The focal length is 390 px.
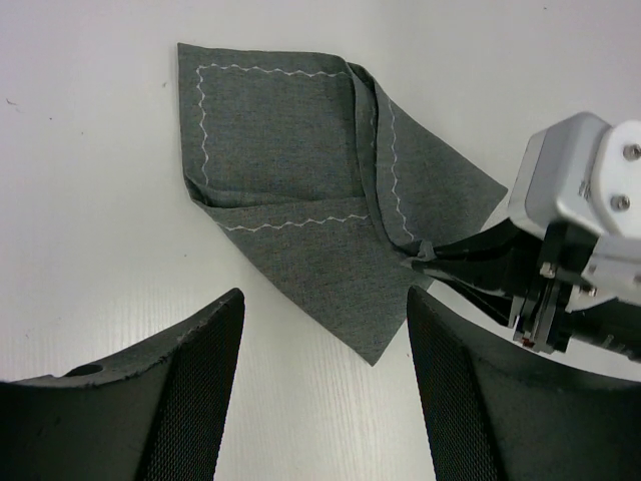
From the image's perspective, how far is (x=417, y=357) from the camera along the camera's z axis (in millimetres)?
133

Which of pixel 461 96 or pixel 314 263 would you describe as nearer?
pixel 314 263

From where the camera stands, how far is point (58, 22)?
1.182 ft

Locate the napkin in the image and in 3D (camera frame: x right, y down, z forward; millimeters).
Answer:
(290, 150), at (-35, -92, 394)

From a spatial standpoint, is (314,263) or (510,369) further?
(314,263)

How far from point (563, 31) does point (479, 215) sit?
0.323 m

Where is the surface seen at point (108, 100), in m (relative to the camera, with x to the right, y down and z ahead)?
(-0.202, -0.131, 0.360)

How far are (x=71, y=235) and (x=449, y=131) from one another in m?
0.396

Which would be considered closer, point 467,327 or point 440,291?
point 467,327

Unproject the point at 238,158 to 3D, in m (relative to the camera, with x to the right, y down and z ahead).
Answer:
(-0.085, -0.081, 0.380)

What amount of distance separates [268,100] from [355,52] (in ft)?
0.387

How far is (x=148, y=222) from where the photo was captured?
0.353 metres

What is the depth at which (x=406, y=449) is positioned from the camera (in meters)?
0.380

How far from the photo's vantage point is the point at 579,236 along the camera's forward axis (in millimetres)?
130

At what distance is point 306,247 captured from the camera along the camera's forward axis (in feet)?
1.225

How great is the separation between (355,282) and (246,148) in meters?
0.168

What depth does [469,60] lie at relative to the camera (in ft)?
1.541

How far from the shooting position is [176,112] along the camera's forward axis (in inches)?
14.74
